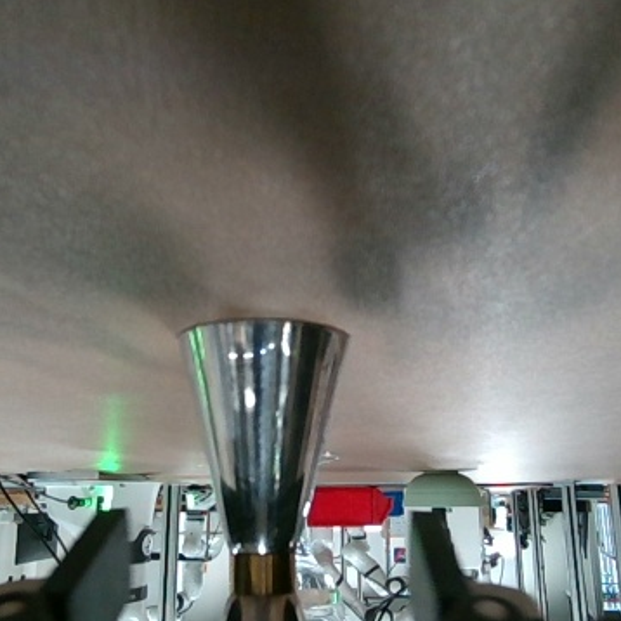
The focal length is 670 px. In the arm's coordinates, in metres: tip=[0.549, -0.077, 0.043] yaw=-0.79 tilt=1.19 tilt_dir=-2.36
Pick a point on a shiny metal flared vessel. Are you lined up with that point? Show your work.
Shiny metal flared vessel: pixel (264, 410)
Where the gripper would land if lowered vertically: (265, 357)
Gap right in the picture ≈ 0.002 m
Gap up in the picture ≈ 0.029 m, after correcting for the viewing angle (in raw pixels, the point is below the landing spot)
Picture right, in the arm's axes = (cos(yaw), sin(yaw)) = (cos(-0.79), sin(-0.79)) = (0.704, -0.710)
Picture up, in the arm's axes = (-sin(yaw), cos(yaw)) = (0.710, 0.704)
Move = gap right × picture right + gap up × picture up = 0.002 × (0.704, -0.710) + 0.029 × (0.710, 0.704) = (0.022, 0.019) m
Goal = tip + move = (0.549, -0.077) + (0.022, 0.019) = (0.571, -0.058) m
Length of the move = √(0.022² + 0.019²) = 0.029 m
Lined up (within 0.02 m)? 0.029 ≥ 0.02, so no
